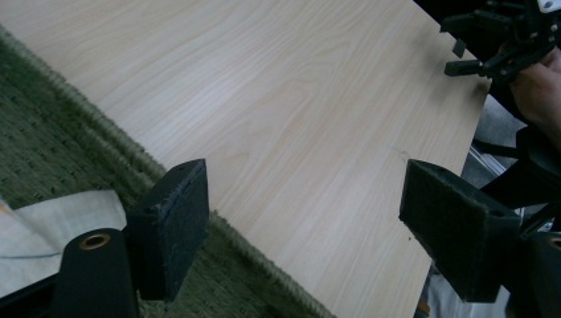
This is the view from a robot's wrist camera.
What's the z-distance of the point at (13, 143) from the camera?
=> 21.8 cm
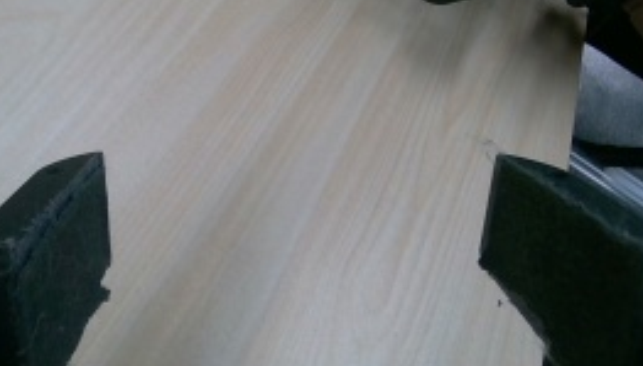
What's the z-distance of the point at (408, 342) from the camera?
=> 20.2 cm
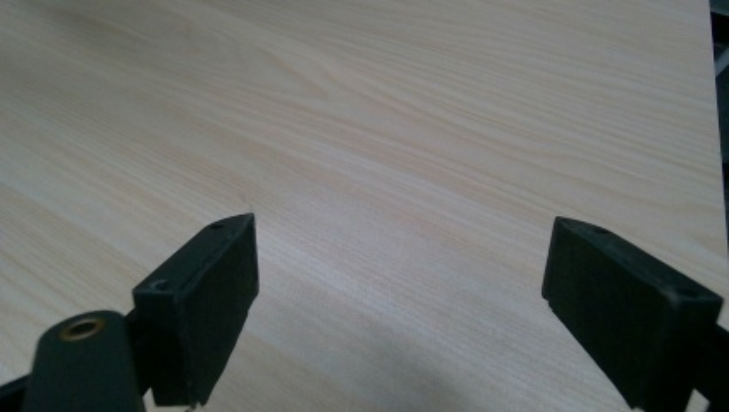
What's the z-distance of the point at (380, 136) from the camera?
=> 20.4 cm
